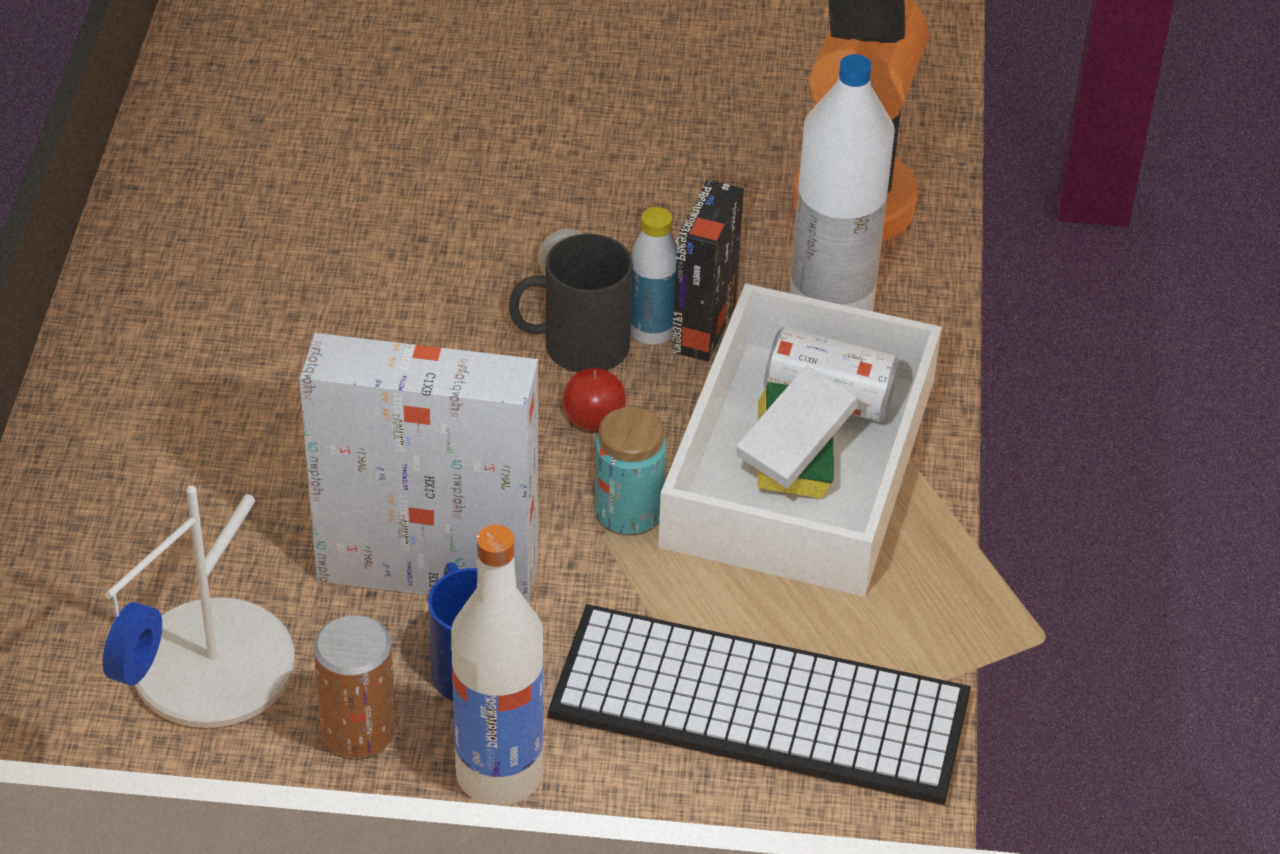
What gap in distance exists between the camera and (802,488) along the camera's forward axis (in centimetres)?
263.7

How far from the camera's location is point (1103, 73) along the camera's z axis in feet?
13.501

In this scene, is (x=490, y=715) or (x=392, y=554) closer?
(x=490, y=715)

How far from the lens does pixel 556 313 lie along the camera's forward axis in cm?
273.4

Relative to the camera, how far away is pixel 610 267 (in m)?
2.774

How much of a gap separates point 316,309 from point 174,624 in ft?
1.459

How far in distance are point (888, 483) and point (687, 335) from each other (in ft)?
1.005

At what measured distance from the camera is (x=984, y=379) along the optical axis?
4.079 meters

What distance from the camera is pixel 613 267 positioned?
109.11 inches

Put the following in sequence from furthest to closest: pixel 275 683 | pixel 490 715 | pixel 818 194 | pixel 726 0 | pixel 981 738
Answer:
pixel 981 738
pixel 726 0
pixel 818 194
pixel 275 683
pixel 490 715

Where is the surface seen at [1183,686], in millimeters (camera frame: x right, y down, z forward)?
(721, 344, 3680)

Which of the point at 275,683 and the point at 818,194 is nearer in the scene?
the point at 275,683

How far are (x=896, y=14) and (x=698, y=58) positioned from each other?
1.396 ft

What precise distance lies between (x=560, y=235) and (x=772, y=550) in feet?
1.488

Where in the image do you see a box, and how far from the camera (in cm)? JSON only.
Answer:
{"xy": [707, 270], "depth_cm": 270.3}

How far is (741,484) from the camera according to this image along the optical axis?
2668mm

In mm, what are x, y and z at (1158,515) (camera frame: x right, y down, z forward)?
(728, 124, 3896)

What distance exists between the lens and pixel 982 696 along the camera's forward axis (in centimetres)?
365.9
